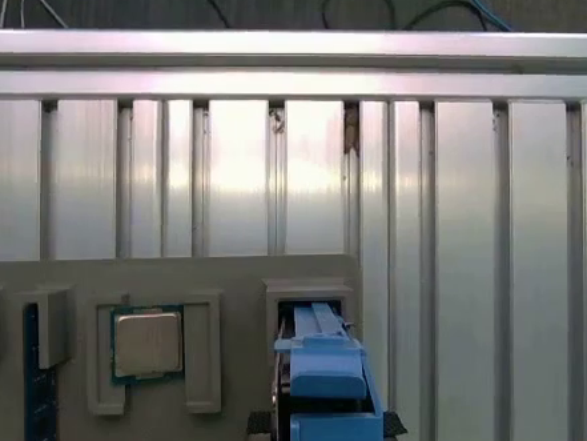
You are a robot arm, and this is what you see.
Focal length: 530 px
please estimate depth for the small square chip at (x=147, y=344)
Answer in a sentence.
In camera coordinates, the small square chip at (x=147, y=344) has a depth of 10.0 in.
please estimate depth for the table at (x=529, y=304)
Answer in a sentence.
In camera coordinates, the table at (x=529, y=304) has a depth of 11.1 in.
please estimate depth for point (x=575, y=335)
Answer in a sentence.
In camera coordinates, point (x=575, y=335) has a depth of 11.1 in.
